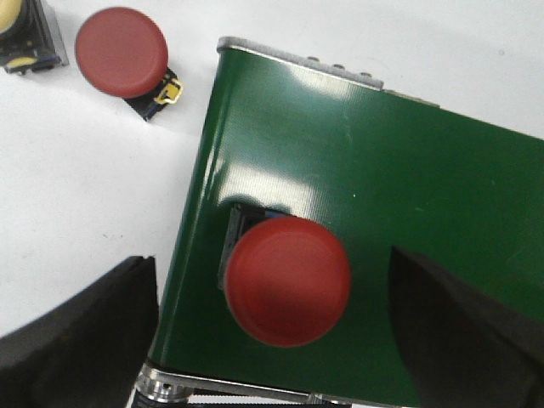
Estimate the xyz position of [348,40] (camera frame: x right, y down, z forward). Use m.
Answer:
(0.050, -0.095, 0.274)

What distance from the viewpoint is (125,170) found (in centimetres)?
25.4

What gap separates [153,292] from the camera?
0.114m

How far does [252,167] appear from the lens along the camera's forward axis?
0.197 metres

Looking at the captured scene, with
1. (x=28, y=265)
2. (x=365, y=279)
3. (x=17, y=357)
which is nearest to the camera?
(x=17, y=357)

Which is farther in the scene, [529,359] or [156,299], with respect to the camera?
[156,299]

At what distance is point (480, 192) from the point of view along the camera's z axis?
21.6 cm

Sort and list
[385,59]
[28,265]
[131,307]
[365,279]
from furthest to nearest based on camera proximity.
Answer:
1. [385,59]
2. [28,265]
3. [365,279]
4. [131,307]

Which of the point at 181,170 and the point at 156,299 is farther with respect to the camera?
the point at 181,170

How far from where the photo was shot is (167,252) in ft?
0.850

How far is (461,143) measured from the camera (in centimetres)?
21.3

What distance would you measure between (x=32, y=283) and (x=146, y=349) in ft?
0.580

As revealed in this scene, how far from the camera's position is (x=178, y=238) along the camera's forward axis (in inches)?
7.78

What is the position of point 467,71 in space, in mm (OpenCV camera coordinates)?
(134, -78, 289)

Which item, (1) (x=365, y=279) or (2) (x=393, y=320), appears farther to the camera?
(1) (x=365, y=279)

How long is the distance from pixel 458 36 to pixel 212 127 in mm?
195

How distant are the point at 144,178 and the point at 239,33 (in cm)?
10.8

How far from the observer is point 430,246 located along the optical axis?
21.3cm

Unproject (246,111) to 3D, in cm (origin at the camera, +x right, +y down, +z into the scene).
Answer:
(-1.2, -3.4, 19.5)

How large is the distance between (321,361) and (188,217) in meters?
0.096

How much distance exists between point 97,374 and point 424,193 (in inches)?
6.85

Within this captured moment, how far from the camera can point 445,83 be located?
28.7cm
